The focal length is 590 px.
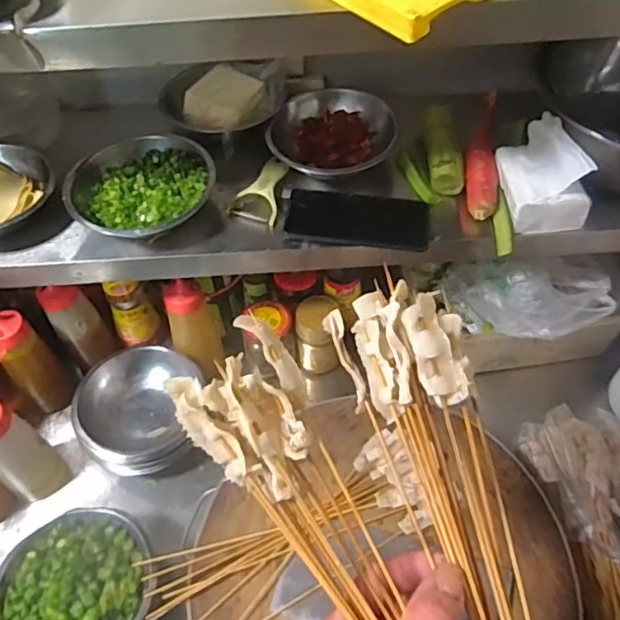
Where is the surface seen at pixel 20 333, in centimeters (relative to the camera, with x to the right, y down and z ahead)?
(-37.4, 2.8, 78.2)

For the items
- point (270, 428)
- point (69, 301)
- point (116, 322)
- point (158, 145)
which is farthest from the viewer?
point (116, 322)

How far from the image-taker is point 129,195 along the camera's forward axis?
69.0cm

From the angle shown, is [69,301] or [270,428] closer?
[270,428]

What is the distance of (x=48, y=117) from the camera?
83.0 cm

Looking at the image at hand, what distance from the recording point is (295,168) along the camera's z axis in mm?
720

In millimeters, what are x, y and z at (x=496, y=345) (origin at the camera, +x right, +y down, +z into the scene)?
(275, 50, 873)

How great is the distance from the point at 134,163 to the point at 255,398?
48.9 cm

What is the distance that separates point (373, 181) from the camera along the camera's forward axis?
0.81 m

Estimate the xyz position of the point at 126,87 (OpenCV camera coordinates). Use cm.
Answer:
(-28.3, -34.5, 90.4)

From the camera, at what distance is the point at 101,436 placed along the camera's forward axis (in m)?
0.81

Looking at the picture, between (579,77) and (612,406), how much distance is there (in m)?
0.47

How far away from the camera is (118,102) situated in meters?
0.91

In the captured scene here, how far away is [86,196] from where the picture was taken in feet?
2.31

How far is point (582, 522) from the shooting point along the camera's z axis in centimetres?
73.4

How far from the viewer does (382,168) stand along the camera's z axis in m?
0.81

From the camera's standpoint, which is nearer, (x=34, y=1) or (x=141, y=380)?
(x=34, y=1)

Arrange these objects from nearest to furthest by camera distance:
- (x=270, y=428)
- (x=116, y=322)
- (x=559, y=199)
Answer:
(x=270, y=428) → (x=559, y=199) → (x=116, y=322)

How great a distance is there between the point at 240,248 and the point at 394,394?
0.38 m

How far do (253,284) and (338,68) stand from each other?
1.132 ft

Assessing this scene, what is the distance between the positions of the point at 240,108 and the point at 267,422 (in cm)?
53.6

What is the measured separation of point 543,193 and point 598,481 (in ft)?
1.19
